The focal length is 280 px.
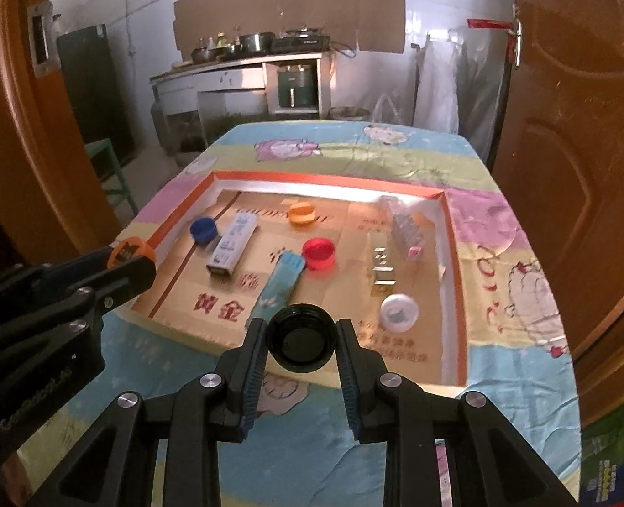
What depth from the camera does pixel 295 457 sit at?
0.145 metres

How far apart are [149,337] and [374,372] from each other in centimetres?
21.2

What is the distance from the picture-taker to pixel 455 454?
0.055 meters

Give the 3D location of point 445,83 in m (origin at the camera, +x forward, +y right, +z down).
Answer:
(1.050, 0.638, -0.802)

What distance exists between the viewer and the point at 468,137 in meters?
1.313

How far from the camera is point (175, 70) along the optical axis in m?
1.431

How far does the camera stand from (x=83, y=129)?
1.666 meters

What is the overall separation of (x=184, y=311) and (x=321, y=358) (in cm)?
16.7

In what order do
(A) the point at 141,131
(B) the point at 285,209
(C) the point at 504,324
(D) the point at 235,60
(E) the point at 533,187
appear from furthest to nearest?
(A) the point at 141,131
(D) the point at 235,60
(E) the point at 533,187
(B) the point at 285,209
(C) the point at 504,324

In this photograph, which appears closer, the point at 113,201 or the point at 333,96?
the point at 113,201

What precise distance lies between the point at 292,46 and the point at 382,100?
24.23 inches

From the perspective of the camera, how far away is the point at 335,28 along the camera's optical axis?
4.900 ft

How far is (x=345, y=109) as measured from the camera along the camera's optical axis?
1.827 meters

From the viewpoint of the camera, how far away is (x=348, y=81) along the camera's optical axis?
1746 mm

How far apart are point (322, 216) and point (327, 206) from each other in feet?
0.068

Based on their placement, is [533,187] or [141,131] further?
[141,131]

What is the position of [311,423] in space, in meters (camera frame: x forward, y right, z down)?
(0.162, 0.000, 0.112)

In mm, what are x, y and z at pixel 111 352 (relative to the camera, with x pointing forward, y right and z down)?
(197, -181, 91)

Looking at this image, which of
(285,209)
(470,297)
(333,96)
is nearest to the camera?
(470,297)

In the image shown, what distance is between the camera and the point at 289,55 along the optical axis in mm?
1275

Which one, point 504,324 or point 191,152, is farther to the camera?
point 191,152

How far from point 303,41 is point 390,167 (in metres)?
1.328

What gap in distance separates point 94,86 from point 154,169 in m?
1.091
